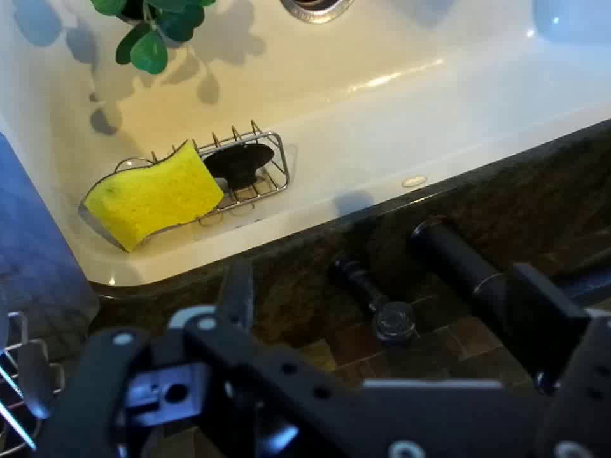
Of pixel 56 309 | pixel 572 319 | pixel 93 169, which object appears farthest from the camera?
pixel 93 169

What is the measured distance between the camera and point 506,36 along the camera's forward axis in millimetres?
655

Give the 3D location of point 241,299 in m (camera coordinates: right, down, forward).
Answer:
(-0.018, 0.020, 0.130)

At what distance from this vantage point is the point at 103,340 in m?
0.10

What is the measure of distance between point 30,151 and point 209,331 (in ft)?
1.20

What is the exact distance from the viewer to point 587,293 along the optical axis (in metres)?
0.34

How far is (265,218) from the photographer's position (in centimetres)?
49.5

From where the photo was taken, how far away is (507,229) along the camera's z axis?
22.12 inches

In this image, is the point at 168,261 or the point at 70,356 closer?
the point at 70,356

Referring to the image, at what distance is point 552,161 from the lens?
0.53 m

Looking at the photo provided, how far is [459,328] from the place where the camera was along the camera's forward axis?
0.53 metres

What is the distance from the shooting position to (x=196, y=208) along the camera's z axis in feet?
1.56

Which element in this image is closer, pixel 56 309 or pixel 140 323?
pixel 56 309

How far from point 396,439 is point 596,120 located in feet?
1.90

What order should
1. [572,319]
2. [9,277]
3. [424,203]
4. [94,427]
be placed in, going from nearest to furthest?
[94,427], [572,319], [9,277], [424,203]

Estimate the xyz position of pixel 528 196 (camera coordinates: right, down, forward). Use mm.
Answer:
(254, -37, 545)

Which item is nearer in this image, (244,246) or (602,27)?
(244,246)

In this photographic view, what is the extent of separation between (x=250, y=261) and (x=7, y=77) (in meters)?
0.27

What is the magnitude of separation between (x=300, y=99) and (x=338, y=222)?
220 mm

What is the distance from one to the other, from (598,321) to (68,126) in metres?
0.55

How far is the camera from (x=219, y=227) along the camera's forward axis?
0.49 metres

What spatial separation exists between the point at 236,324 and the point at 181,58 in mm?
508

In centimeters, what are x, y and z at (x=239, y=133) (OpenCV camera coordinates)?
(-8.8, -12.7, 61.5)
